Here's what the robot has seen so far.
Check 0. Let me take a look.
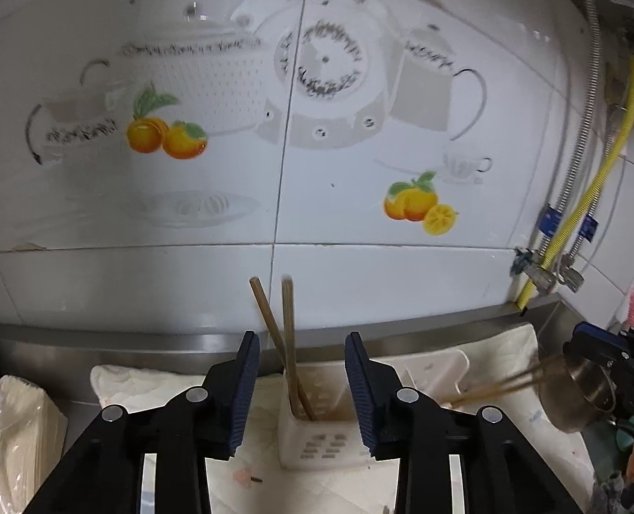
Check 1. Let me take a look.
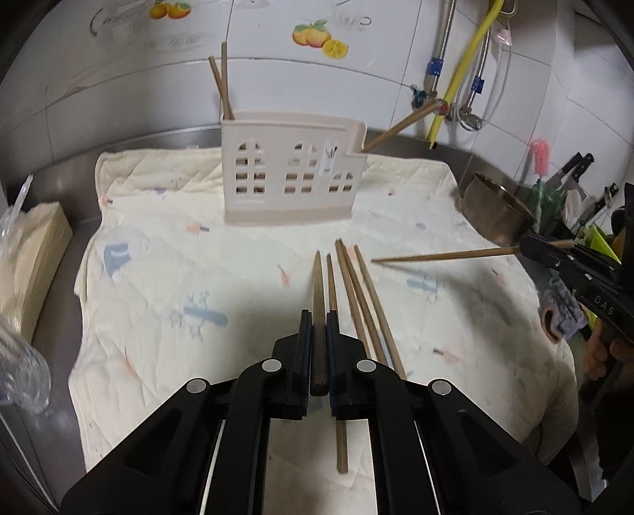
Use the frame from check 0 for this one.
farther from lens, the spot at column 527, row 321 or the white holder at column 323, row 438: spot at column 527, row 321
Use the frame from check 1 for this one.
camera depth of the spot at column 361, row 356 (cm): 9
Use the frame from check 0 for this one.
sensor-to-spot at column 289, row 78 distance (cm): 19
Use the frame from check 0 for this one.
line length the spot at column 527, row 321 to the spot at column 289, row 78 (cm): 59
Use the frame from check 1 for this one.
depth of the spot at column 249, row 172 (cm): 27
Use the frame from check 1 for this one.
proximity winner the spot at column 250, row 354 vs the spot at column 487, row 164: spot at column 250, row 354
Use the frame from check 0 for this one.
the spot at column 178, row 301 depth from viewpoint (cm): 26
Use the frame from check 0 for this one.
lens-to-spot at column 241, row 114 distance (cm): 19
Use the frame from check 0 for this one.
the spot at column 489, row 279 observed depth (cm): 38
